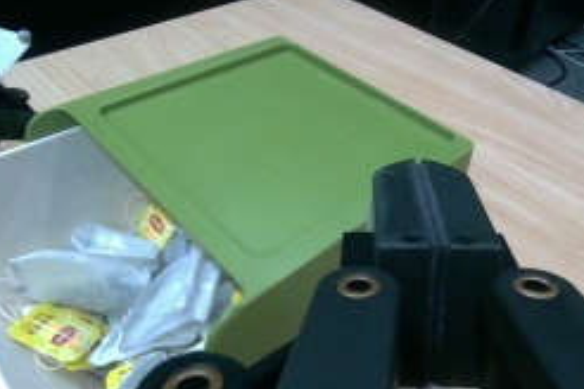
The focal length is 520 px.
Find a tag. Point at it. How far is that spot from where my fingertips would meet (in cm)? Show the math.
Where the fingertips would meet: at (405, 212), depth: about 11.2 cm
Tag: at (55, 330), depth: about 23.7 cm
Ahead = object depth - fingertip depth = 23.7 - 11.2 = 12.5 cm
Right of the fingertips: about -15.1 cm
Down from the fingertips: about 6.2 cm
Distance = sqrt(ahead^2 + right^2 + down^2) = sqrt(12.5^2 + (-15.1)^2 + 6.2^2) = 20.6 cm
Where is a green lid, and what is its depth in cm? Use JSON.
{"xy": [252, 136], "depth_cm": 22.3}
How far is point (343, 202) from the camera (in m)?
0.194
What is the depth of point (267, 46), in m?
0.281
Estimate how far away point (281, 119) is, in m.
0.235
